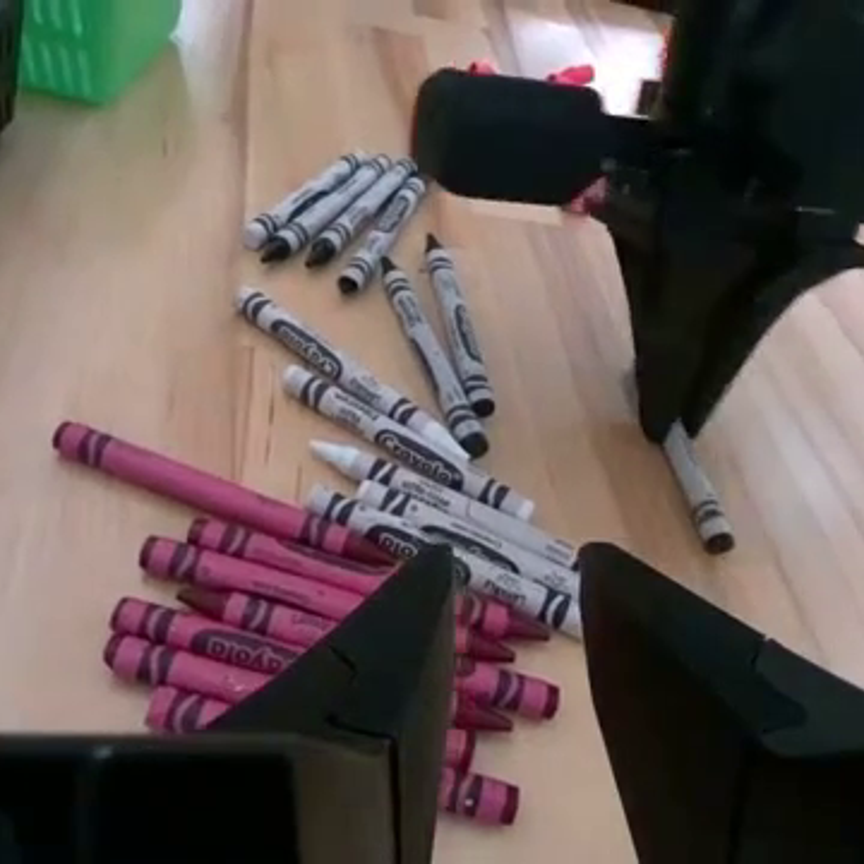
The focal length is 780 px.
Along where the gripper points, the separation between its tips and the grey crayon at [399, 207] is 22cm.
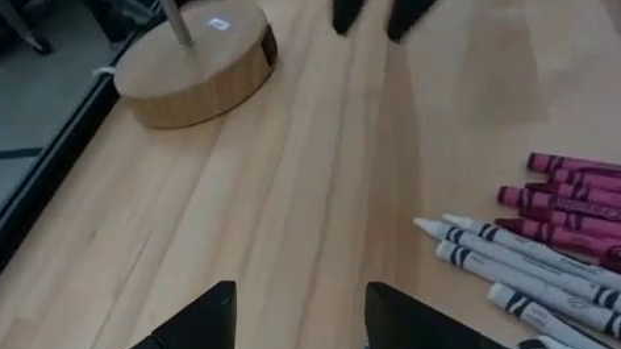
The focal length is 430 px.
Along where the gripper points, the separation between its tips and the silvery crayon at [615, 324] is 4cm.
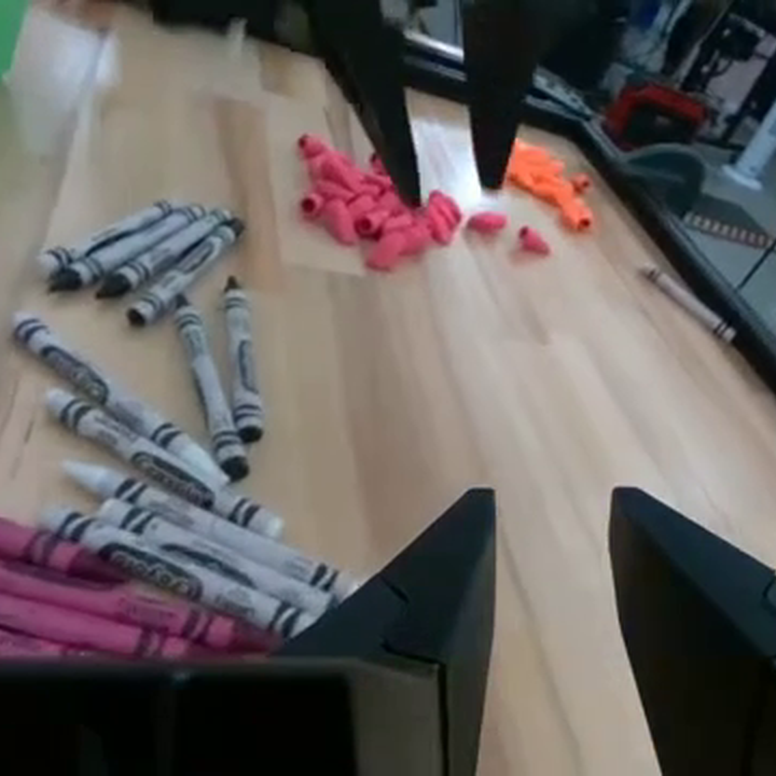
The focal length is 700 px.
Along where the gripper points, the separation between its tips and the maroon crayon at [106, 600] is 5cm.
